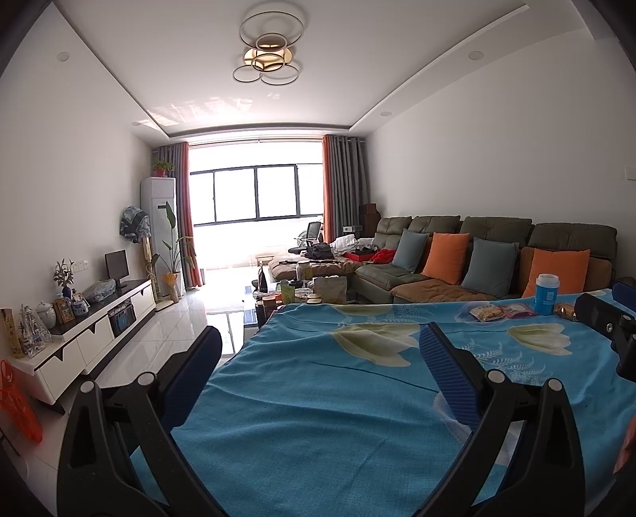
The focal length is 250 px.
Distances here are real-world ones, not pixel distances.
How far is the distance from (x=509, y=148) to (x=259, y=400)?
7.398ft

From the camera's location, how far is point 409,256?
2.25 meters

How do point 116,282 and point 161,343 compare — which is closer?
point 161,343

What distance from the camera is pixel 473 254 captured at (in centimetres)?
154.0

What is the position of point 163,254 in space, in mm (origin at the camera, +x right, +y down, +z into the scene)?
(-2153, -25, 2851)

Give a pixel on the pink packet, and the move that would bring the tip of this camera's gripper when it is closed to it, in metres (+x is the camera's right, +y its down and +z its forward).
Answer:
[517,309], offset (0.398, 0.072, 0.237)

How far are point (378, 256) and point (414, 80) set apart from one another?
2.01m

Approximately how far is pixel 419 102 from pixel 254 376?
3252mm

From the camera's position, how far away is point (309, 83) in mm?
2175

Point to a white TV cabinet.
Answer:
(92,334)

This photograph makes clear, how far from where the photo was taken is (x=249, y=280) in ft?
12.84

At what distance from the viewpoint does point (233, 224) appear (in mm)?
4898

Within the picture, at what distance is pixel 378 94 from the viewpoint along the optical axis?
2.47 metres

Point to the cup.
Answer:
(547,293)

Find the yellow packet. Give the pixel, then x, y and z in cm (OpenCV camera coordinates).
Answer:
(486, 313), at (31.0, 10.7, 37.4)

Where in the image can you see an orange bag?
(16, 406)

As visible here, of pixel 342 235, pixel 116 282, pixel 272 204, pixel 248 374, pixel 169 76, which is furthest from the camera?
pixel 272 204

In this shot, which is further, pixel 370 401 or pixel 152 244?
pixel 152 244

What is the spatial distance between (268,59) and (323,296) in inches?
79.53

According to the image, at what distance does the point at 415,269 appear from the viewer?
2.17m

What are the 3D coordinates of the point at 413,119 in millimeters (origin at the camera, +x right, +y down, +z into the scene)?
(1189, -1749, 2624)

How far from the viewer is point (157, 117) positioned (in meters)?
2.24
